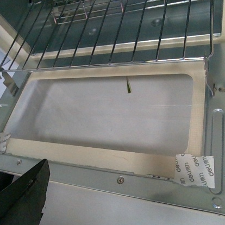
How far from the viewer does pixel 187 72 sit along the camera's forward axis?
0.22 metres

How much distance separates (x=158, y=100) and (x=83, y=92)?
109mm

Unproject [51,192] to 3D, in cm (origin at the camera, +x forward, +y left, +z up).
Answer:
(24.9, 7.0, -9.2)

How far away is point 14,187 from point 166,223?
160 mm

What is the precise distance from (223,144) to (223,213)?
0.05 metres

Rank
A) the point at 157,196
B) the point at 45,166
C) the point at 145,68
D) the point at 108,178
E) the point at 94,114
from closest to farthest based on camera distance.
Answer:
the point at 45,166 < the point at 157,196 < the point at 108,178 < the point at 145,68 < the point at 94,114

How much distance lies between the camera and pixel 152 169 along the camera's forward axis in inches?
7.06

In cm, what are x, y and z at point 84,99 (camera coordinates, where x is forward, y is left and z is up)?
(30.2, 4.0, 1.8)

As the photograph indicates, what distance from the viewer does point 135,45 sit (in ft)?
0.78

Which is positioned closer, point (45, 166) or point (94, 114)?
point (45, 166)

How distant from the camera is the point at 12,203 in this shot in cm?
7.0

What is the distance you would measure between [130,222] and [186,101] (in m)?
0.14

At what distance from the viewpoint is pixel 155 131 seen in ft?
0.79

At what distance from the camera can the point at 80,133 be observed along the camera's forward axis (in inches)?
10.83

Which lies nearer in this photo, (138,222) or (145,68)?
(138,222)

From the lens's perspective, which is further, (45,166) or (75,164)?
(75,164)

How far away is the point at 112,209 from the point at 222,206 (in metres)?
0.11

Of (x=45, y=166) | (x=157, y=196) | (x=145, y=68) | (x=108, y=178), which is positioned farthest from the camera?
(x=145, y=68)

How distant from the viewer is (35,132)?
0.30 m

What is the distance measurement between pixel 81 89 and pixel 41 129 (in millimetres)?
79

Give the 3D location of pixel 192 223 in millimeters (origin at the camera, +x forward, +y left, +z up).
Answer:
(186, -70, -97)

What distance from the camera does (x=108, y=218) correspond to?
0.21 meters

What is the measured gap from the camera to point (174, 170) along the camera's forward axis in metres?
0.17
